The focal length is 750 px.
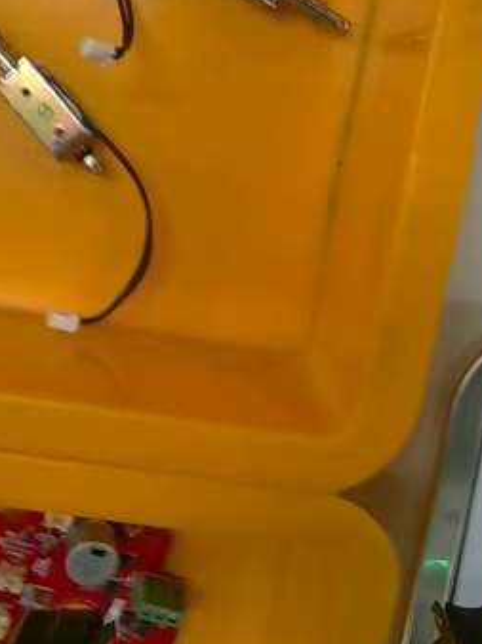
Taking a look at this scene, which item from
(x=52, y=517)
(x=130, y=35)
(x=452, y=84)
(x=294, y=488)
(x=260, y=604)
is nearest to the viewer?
(x=452, y=84)

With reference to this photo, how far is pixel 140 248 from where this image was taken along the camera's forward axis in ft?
0.816

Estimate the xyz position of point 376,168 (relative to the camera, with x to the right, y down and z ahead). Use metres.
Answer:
(0.039, -0.044, 0.210)

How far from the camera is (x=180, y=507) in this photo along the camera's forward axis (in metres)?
0.200

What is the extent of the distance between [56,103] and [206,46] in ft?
0.167

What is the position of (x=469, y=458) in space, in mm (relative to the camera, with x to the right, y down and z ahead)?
(74, 44, 241)

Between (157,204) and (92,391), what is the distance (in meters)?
0.072

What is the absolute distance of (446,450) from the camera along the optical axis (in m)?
0.239

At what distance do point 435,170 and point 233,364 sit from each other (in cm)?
9.4

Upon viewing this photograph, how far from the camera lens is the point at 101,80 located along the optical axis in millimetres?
236

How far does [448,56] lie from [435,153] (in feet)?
0.077

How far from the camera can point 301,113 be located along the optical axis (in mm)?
240

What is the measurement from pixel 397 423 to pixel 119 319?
10.3 cm

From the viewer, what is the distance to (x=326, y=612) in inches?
8.52

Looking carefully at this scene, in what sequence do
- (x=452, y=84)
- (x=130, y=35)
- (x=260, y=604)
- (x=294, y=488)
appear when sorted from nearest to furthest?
(x=452, y=84) < (x=294, y=488) < (x=130, y=35) < (x=260, y=604)

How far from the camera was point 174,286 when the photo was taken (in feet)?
0.827

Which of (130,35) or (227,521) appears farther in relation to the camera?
(130,35)

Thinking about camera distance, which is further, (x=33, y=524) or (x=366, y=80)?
(x=33, y=524)

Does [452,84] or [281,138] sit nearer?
[452,84]

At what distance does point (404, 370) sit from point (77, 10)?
14.9 cm

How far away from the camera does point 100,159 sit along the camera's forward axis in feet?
0.793

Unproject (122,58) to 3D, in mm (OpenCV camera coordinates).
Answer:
(-37, -84, 234)

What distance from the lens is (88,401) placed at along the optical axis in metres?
0.196
